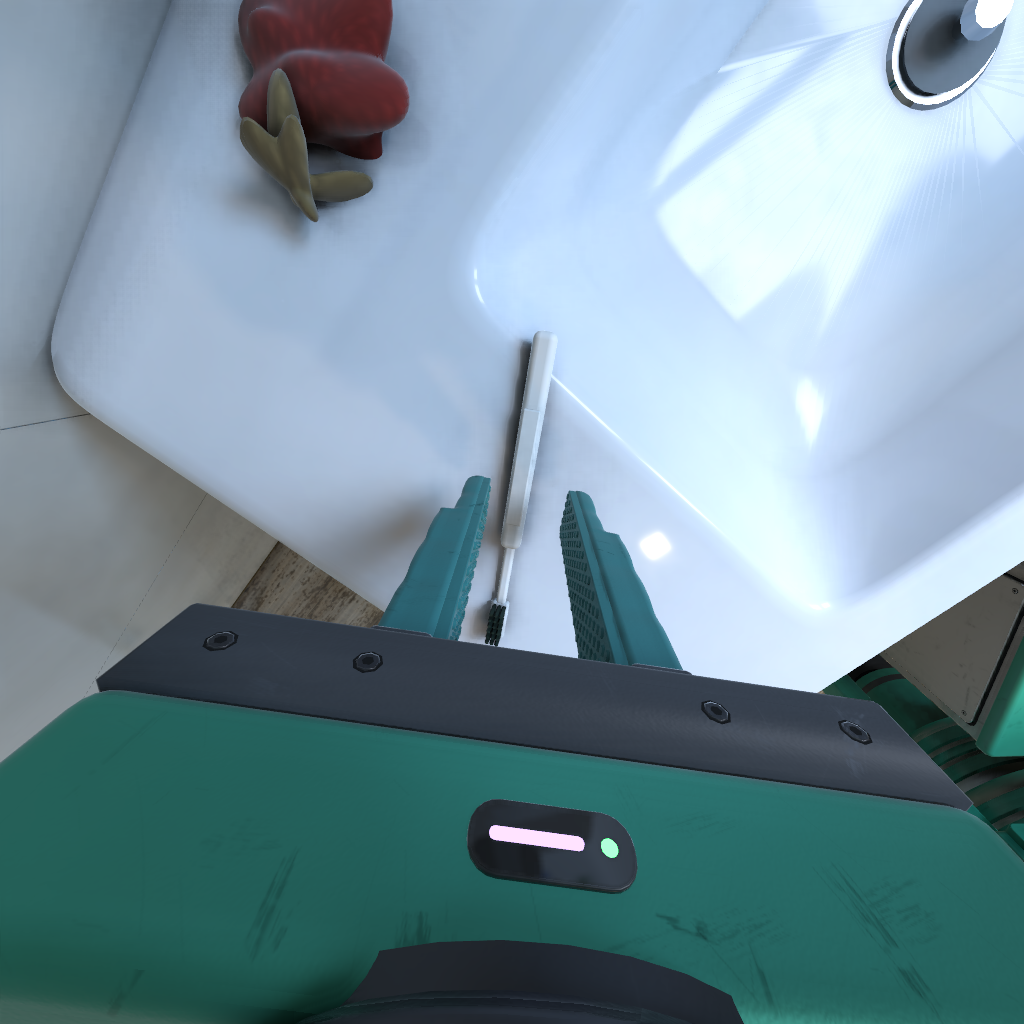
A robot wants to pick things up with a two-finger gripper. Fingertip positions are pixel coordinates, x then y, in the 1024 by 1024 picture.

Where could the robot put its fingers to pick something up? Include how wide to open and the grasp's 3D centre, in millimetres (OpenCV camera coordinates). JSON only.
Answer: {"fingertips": [[487, 499], [546, 508]], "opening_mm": 34, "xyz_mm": [3, -5, 241]}

